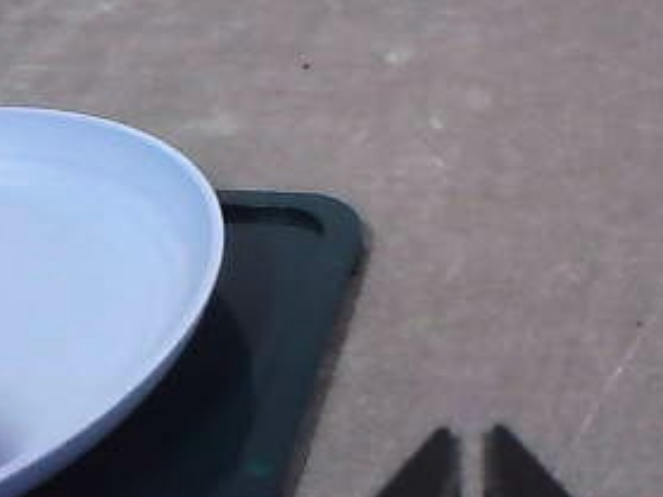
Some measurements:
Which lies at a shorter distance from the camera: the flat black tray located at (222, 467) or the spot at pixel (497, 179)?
the flat black tray located at (222, 467)
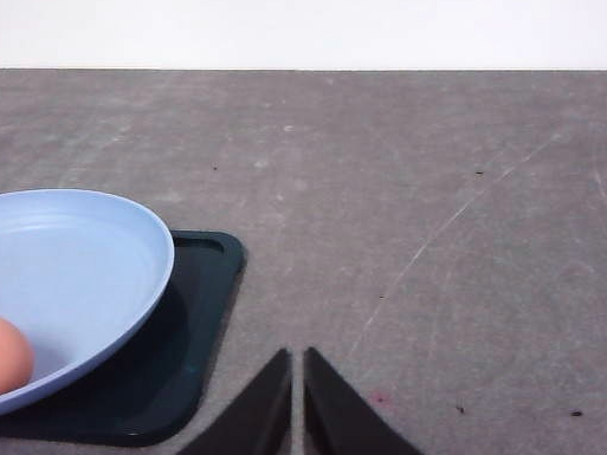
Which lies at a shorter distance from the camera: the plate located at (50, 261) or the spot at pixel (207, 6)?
the plate located at (50, 261)
